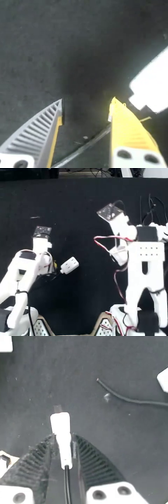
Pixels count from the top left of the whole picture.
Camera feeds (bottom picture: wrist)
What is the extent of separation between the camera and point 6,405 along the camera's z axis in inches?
8.71

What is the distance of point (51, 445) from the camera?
11.6 cm

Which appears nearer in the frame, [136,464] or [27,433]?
[27,433]

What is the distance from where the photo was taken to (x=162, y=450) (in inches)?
11.15

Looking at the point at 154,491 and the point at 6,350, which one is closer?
the point at 6,350

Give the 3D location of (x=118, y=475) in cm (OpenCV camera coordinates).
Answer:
(1.9, 3.0, 8.8)

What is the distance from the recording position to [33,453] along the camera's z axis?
103mm

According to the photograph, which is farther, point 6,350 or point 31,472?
point 6,350

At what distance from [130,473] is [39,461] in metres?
0.235

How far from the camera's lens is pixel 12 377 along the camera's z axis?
0.209 metres

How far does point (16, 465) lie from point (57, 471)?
0.192 m

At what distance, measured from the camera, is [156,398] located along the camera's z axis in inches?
9.74

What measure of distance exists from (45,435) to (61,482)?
3.79 inches

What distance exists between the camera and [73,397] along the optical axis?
23.0 centimetres

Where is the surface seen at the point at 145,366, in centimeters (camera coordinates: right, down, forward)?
(8.6, -7.4, 22.8)

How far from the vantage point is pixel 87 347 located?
209 mm

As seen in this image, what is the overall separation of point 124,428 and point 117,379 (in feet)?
0.258
